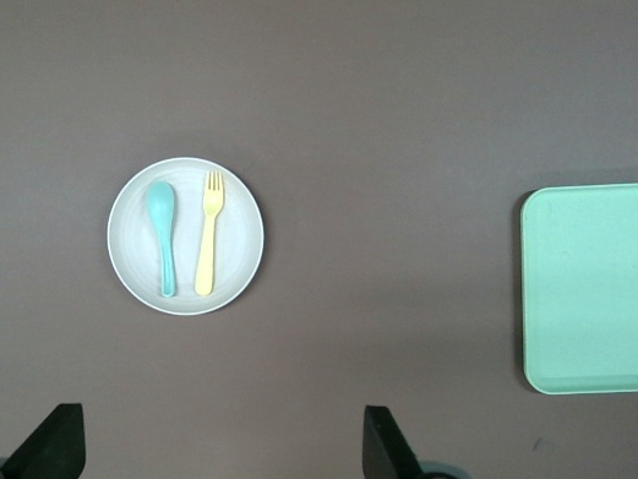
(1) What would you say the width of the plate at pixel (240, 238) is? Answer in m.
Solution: About 0.198 m.
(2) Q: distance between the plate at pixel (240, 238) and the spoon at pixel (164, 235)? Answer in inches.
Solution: Around 3.8 in.
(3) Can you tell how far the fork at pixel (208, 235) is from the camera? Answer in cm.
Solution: It's roughly 59.8 cm from the lens.
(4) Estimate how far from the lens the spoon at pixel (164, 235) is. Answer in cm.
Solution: I'd estimate 59.8 cm.
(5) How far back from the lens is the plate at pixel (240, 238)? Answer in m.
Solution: 0.601 m from the camera.
